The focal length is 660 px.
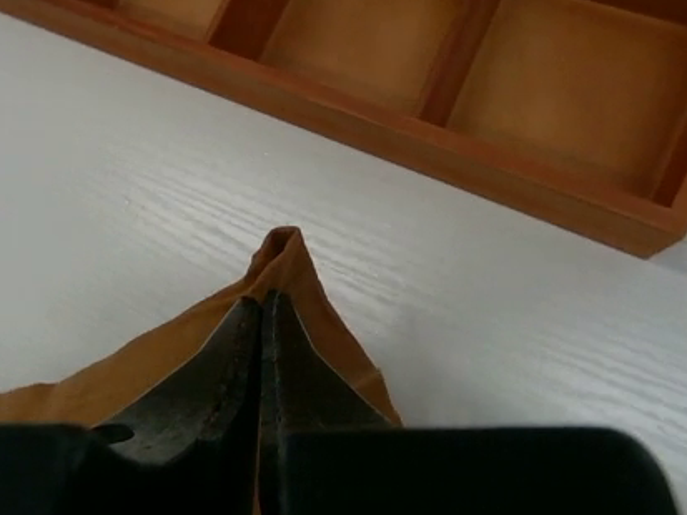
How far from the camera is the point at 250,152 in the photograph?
27.9cm

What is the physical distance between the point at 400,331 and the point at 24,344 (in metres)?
0.169

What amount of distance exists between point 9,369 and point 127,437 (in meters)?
0.253

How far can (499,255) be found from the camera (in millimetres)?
252

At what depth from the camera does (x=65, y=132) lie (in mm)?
301

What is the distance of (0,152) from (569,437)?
0.332 meters

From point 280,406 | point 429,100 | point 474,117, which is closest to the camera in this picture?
point 280,406

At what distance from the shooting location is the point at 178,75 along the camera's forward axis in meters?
0.283

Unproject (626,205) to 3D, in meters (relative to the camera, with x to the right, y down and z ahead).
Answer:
(0.083, -0.016, 0.200)

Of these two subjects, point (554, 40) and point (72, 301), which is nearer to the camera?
point (554, 40)

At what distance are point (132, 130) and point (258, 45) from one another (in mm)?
72

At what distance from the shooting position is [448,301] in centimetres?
25.3

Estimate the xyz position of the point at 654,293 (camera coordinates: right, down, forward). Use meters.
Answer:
(0.108, 0.012, 0.239)

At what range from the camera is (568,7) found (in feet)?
0.840

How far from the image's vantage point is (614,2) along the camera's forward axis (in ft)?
0.821

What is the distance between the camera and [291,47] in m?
0.278

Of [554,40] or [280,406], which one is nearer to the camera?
[280,406]

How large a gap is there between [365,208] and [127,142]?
11.6 cm

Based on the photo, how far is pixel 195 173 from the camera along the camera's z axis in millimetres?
283

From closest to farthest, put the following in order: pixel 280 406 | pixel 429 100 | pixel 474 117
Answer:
pixel 280 406 → pixel 429 100 → pixel 474 117

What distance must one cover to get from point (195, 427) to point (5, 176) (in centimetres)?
27.7

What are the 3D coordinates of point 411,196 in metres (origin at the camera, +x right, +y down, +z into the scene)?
(0.027, -0.024, 0.262)
